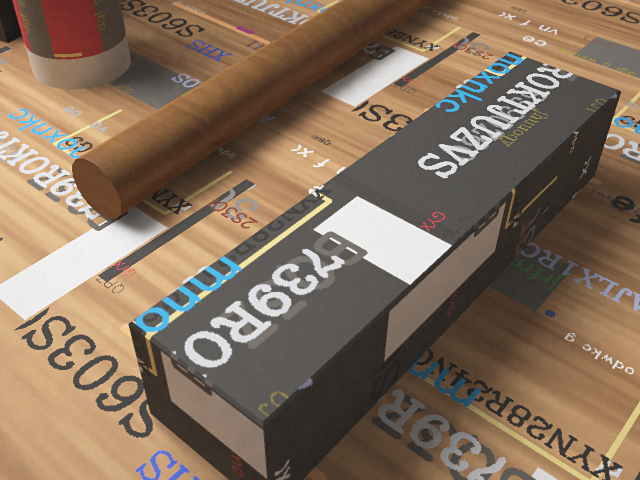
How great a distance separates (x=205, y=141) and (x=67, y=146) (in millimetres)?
64

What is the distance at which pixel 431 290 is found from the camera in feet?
0.66

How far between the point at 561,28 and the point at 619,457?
0.26 metres

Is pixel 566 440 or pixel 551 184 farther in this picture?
pixel 551 184

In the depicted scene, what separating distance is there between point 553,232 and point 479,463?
0.10 m

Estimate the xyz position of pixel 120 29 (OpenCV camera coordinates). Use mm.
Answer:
(-91, -96, 336)

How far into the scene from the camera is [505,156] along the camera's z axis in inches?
9.12

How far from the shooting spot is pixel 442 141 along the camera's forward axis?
0.24 metres

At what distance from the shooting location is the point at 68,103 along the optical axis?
1.070ft

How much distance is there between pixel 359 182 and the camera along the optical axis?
0.725 ft

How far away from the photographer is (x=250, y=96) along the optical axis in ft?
0.96

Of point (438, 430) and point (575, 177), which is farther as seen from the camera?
point (575, 177)

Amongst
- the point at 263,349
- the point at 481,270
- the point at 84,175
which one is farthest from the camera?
the point at 84,175

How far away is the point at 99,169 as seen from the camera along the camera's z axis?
25.0 centimetres

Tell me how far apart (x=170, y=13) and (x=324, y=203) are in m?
0.23

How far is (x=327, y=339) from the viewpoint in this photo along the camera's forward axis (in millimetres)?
175

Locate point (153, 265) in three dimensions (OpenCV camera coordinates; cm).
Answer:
(-5.6, 0.9, 24.9)
